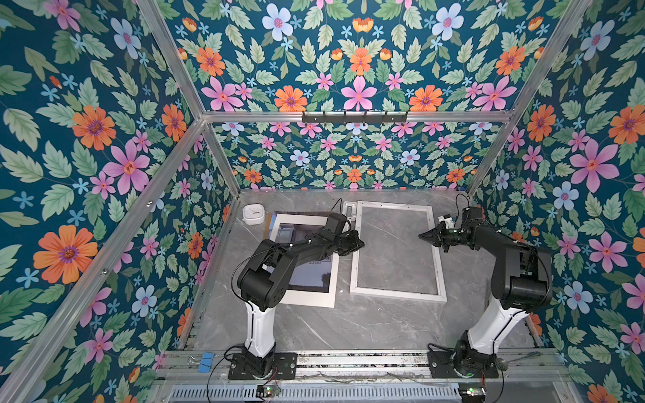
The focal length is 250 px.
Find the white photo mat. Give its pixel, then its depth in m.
(323, 300), 0.901 m
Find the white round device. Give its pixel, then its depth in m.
(253, 213), 1.089 m
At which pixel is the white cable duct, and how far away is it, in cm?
(195, 394), 71.1 cm
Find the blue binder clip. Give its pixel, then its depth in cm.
(205, 367), 74.7 cm
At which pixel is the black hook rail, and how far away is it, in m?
(324, 119), 0.938 m
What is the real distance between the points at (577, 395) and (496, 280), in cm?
53.1
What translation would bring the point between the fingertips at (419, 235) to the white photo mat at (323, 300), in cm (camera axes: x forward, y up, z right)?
-4.7, -23.1, -36.5
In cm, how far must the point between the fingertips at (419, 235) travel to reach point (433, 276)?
16.2
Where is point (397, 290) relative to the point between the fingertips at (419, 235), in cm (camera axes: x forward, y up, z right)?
-3.3, -19.9, -9.2
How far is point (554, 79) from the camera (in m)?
0.785
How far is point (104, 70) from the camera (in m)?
0.584
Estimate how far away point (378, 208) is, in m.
1.136
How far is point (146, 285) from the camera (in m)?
0.721
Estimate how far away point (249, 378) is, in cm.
72.8
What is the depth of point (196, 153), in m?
0.953
